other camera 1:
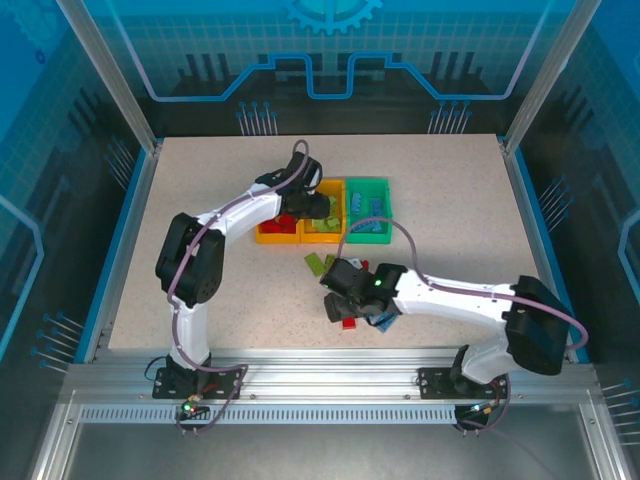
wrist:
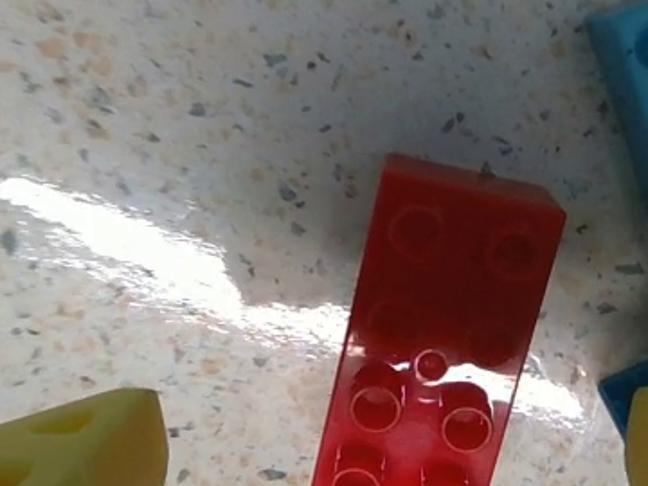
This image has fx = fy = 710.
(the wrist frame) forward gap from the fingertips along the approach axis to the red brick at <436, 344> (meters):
0.03
